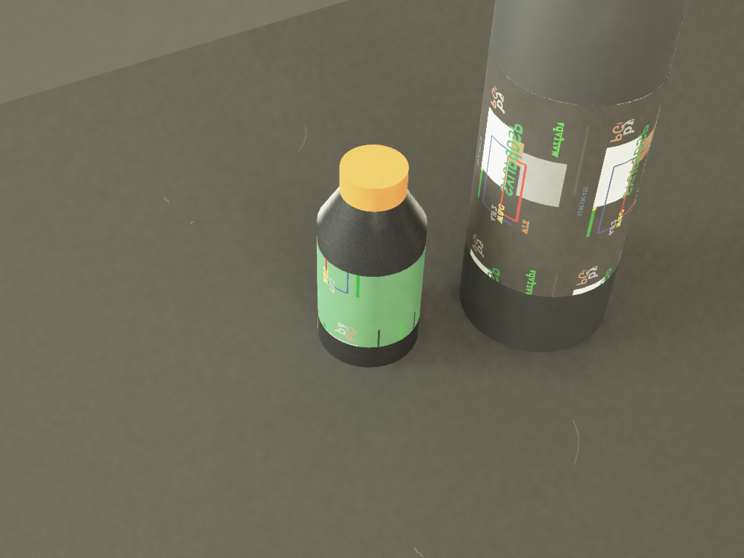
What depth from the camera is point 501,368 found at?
1.725ft

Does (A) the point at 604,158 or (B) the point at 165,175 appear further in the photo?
(B) the point at 165,175

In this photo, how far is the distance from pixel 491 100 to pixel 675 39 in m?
0.079

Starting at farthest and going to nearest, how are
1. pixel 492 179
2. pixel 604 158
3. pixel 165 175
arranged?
pixel 165 175
pixel 492 179
pixel 604 158

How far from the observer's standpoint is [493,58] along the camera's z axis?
0.447 meters

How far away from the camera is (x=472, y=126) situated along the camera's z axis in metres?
0.661

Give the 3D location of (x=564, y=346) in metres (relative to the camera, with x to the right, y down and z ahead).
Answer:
(0.096, 0.033, 0.534)

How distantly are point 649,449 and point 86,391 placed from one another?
0.264 meters

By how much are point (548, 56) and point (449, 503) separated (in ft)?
0.642

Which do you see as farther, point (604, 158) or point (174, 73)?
point (174, 73)

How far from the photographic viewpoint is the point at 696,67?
0.714 m

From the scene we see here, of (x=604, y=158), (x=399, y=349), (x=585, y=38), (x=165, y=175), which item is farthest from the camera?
(x=165, y=175)

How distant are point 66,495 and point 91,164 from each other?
8.94 inches

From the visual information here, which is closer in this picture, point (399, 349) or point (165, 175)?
point (399, 349)

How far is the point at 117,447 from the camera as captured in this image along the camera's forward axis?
1.597 ft

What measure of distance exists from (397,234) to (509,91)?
0.260 ft

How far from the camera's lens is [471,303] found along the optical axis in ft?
1.768

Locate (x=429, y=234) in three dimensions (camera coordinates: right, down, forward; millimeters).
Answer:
(32, -25, 592)

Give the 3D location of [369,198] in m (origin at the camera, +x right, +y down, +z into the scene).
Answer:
(-0.001, -0.034, 0.460)

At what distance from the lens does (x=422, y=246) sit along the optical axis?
0.486 meters

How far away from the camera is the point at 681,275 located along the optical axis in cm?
57.5

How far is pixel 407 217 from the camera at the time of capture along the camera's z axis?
1.556 feet

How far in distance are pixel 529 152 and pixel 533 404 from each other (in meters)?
0.128
